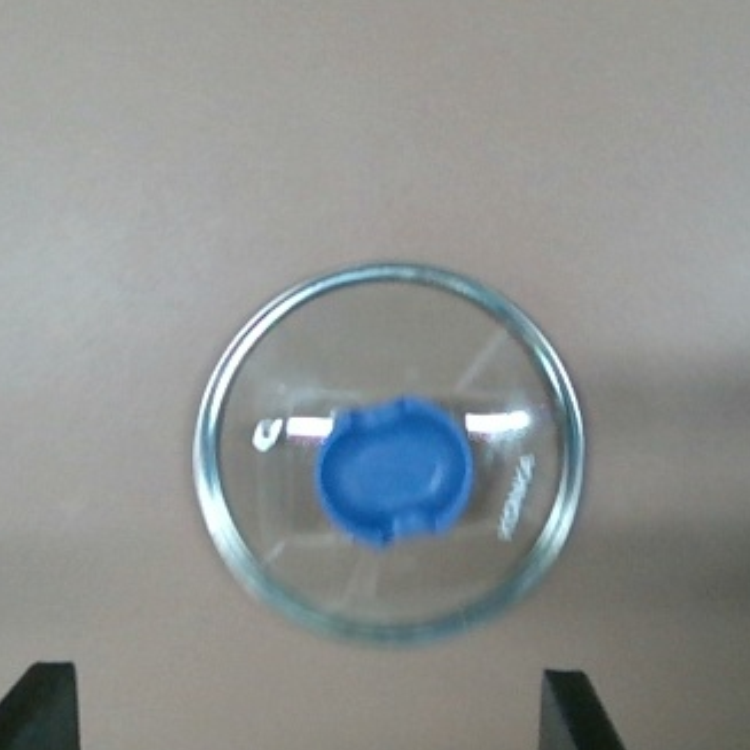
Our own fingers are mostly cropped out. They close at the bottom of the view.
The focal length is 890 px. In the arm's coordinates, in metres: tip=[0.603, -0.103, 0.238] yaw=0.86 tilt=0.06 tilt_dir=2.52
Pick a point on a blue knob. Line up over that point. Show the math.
Blue knob: at (395, 464)
Where the gripper would land: (346, 520)
Offset right in the image ≈ 0.021 m
Offset up in the image ≈ 0.031 m
Image right, in the arm's axes = (cos(yaw), sin(yaw)) = (cos(0.86), sin(0.86)) = (0.652, 0.758)
Image up, in the arm's axes = (-sin(yaw), cos(yaw)) = (-0.758, 0.652)
Move = offset right × image right + offset up × image up = 0.021 × (0.652, 0.758) + 0.031 × (-0.758, 0.652) = (-0.010, 0.036) m
New position = tip + move = (0.603, -0.103) + (-0.010, 0.036) = (0.593, -0.067) m
Distance to move = √((-0.010)² + 0.036²) = 0.037 m
Lined up already (within 0.02 m)? 0.037 ≥ 0.02, so no
